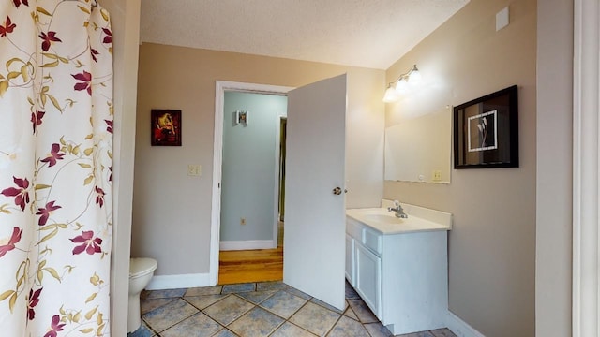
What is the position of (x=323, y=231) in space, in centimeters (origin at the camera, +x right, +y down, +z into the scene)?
(20, 54, 209)

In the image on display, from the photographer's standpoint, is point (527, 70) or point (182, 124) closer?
point (527, 70)

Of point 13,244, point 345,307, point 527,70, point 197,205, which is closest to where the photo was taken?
point 13,244

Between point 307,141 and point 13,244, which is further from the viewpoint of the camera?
point 307,141

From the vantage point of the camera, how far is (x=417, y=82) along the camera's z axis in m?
2.13

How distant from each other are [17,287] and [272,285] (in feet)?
6.25

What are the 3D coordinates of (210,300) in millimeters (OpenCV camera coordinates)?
(-760, 1127, 2076)

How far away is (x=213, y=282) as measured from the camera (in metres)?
2.35

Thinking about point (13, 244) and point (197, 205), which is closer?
point (13, 244)

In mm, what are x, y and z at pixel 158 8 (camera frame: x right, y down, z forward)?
(-1054, -1194, 1826)

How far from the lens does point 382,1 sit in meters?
1.68

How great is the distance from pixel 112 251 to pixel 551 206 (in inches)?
66.0

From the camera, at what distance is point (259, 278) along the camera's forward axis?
8.25 ft

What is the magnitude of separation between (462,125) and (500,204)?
577mm

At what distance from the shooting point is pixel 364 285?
1.96 metres

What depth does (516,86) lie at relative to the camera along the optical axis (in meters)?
1.34

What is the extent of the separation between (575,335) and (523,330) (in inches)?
37.9

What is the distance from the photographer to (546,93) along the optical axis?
0.70 m

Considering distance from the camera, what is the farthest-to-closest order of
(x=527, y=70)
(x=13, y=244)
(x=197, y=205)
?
1. (x=197, y=205)
2. (x=527, y=70)
3. (x=13, y=244)

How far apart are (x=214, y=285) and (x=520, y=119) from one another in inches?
104

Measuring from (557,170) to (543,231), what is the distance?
0.18m

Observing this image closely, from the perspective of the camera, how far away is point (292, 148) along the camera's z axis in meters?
2.38

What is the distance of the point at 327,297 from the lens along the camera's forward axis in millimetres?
2055
